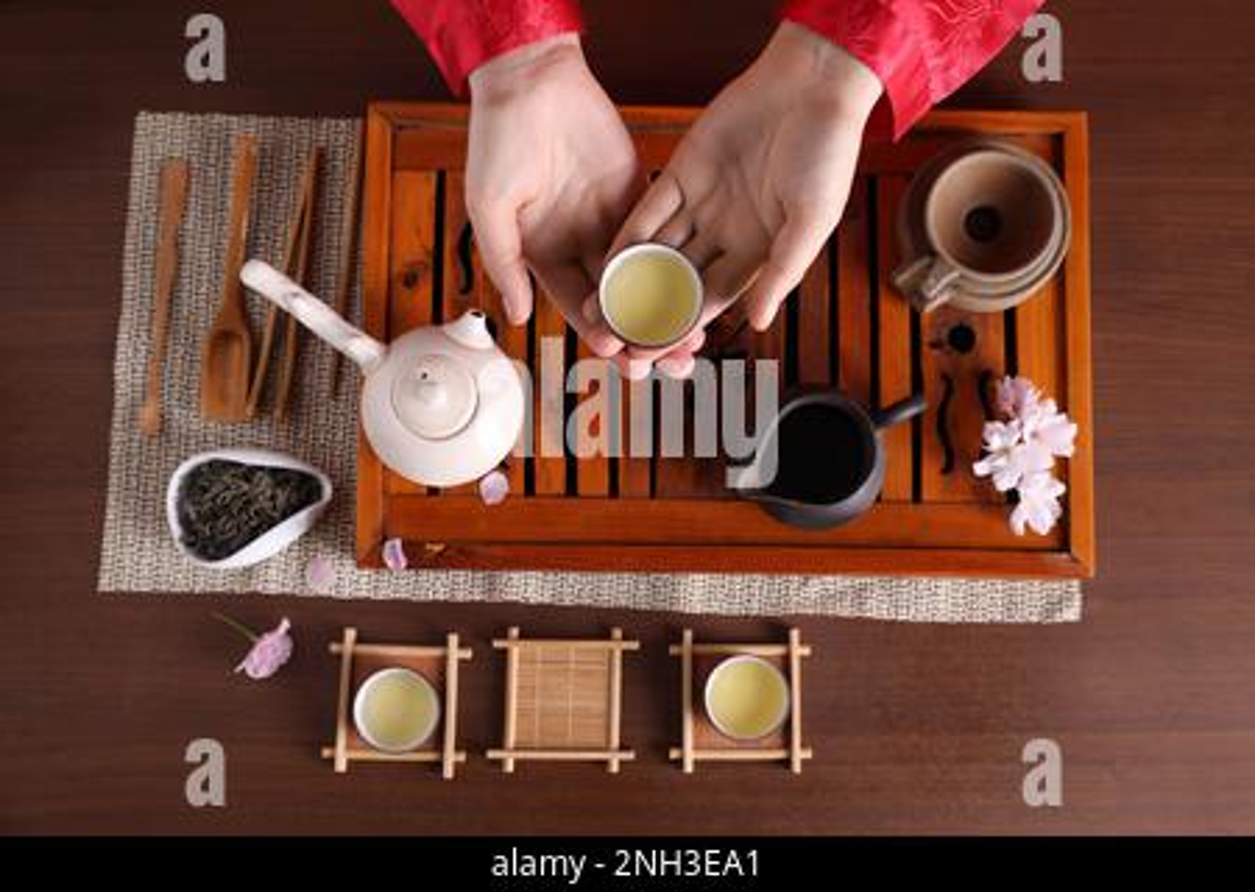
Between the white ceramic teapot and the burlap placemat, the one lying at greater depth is the burlap placemat.
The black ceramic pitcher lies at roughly 97.5 centimetres from the camera.
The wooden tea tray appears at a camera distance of 101.1 centimetres.
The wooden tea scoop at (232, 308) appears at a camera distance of 106.0 centimetres.
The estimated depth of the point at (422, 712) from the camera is 104.0 centimetres.
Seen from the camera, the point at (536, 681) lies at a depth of 104.9 centimetres.
